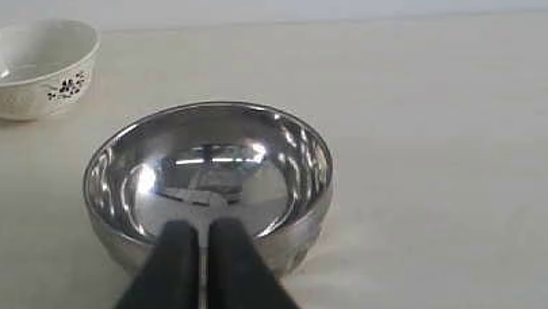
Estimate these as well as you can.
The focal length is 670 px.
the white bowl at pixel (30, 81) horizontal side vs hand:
left
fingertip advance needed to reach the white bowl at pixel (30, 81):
38.5 cm
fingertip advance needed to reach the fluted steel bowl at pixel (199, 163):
26.8 cm
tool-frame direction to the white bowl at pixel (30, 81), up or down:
down
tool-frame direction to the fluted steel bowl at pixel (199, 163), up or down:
down
